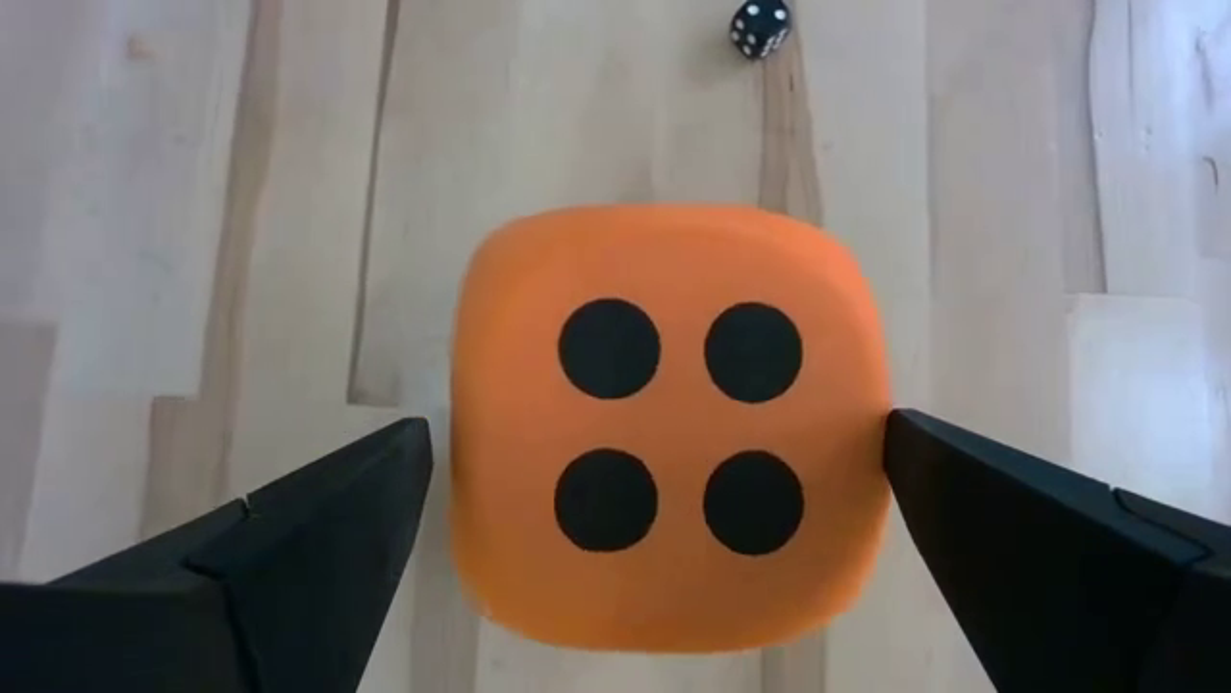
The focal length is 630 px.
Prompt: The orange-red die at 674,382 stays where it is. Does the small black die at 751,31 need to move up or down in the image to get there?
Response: down

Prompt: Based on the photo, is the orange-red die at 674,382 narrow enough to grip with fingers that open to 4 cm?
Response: No.

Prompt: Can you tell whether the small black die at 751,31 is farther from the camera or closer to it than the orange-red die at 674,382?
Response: farther

